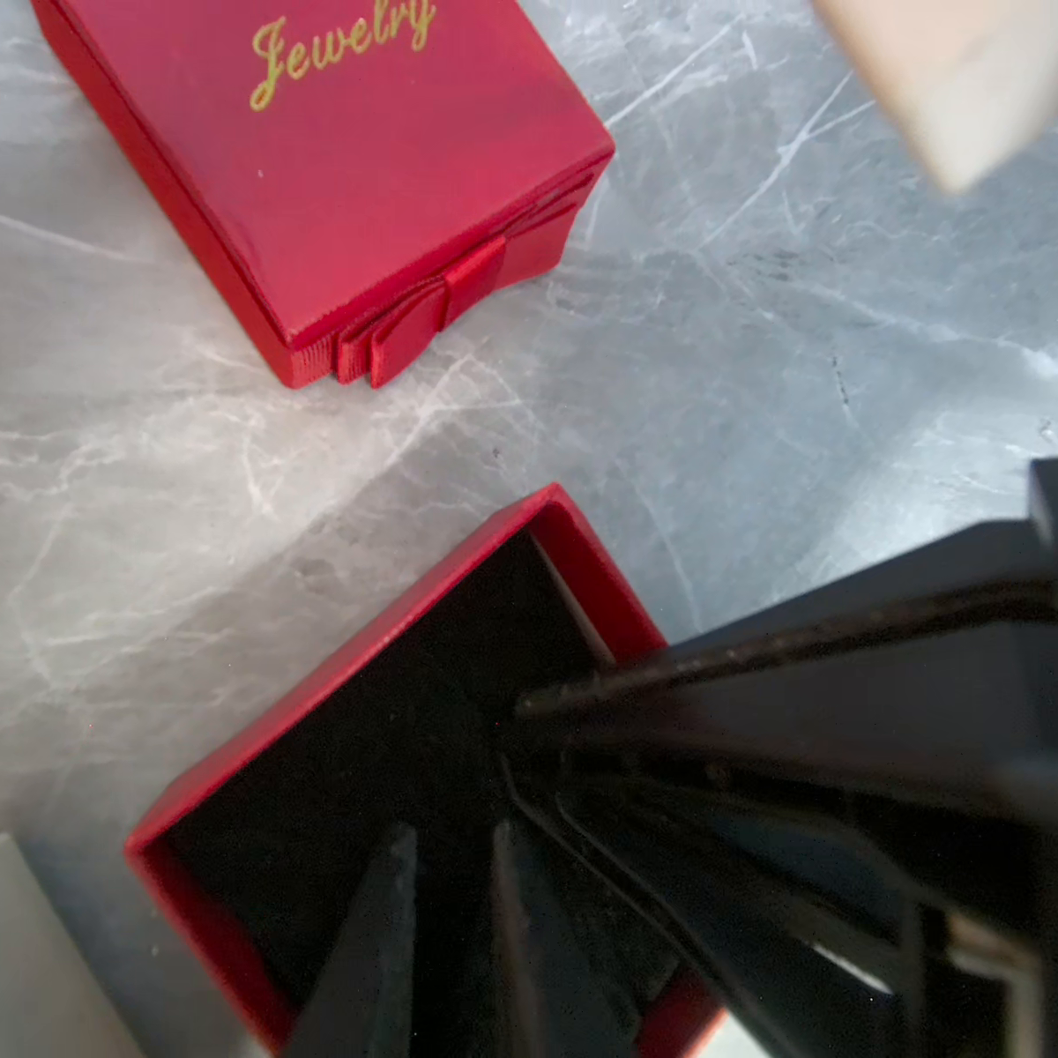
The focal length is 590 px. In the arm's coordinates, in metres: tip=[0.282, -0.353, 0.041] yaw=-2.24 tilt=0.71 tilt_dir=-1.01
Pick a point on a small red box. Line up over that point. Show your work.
Small red box: pixel (372, 152)
Going straight down, the gripper lands at: (443, 835)
Error right in the image ≈ -0.016 m
Error up in the image ≈ 0.117 m
Image right, in the arm's axes = (cos(yaw), sin(yaw)) = (cos(-2.24), sin(-2.24)) = (-0.620, -0.784)
Image up, in the arm's axes = (-sin(yaw), cos(yaw)) = (0.784, -0.620)
Move = error right × image right + error up × image up = -0.016 × (-0.620, -0.784) + 0.117 × (0.784, -0.620) = (0.102, -0.060) m
Goal = tip + move = (0.282, -0.353) + (0.102, -0.060) = (0.384, -0.413) m
Length of the move = √(0.102² + (-0.060)²) = 0.118 m
Already lined up (within 0.02 m)? 0.118 ≥ 0.02, so no
